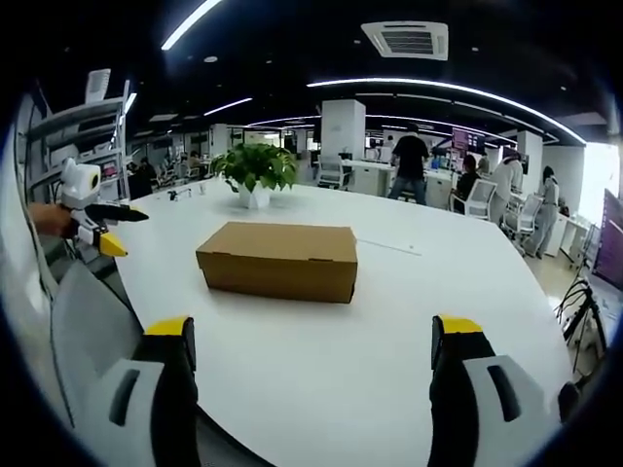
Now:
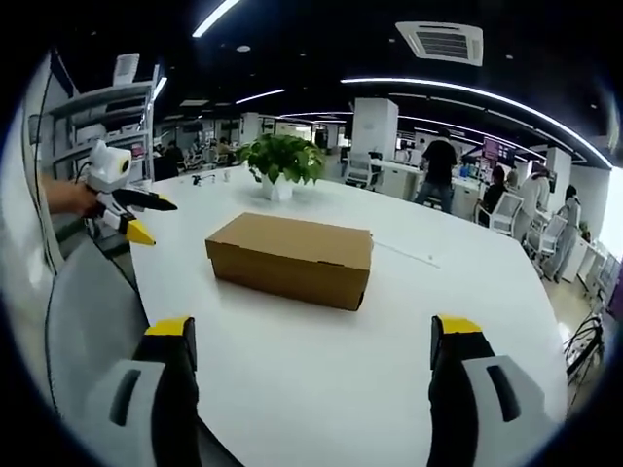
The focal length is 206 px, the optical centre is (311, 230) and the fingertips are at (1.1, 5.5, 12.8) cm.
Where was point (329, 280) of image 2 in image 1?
[320, 277]
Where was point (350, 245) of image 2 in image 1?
[335, 242]
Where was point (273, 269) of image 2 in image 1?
[265, 272]
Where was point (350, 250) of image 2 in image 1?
[336, 246]
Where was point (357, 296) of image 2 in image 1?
[349, 288]
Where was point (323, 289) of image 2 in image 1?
[315, 286]
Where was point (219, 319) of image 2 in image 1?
[216, 326]
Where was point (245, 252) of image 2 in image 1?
[237, 259]
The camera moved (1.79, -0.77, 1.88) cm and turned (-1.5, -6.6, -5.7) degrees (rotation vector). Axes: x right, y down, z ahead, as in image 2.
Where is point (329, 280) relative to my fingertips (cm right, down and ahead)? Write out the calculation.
Match in image 1: (320, 277)
Lens distortion: small
Corrected for the turn = (320, 277) rotated by (1.5, 6.6, 5.7) degrees = (339, 274)
Disparity in x = 339 - 329 = 10 px
Pixels from centre = 339 - 311 = 28 px
Depth = (focal length * move right - pixels from centre * move ahead) / disparity = (206 * 1.79 - 28 * 1.88) / 10 = (368.74 - 52.64) / 10 = 316.1 / 10 = 31.6 cm
Right of the camera ≈ 2.8 cm
Down from the camera ≈ 8.0 cm
Offset = (right, down, depth) - fingertips = (2.8, 8.0, 31.6) - (1.1, 5.5, 12.8) = (1.7, 2.5, 18.8) cm
Between the fingers? no
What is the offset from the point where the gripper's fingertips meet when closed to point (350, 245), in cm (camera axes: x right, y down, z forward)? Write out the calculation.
Match in image 1: (335, 242)
Lens distortion: small
Corrected for the turn = (335, 242) rotated by (1.5, 6.6, 5.7) degrees = (358, 240)
Disparity in x = 358 - 350 = 8 px, too small to triangulate
Depth by eye ≈ 36.4 cm
Right of the camera ≈ 7.0 cm
Down from the camera ≈ 2.8 cm
Offset = (right, down, depth) - fingertips = (7.0, 2.8, 36.4) - (1.1, 5.5, 12.8) = (5.9, -2.7, 23.6) cm
Between the fingers? no
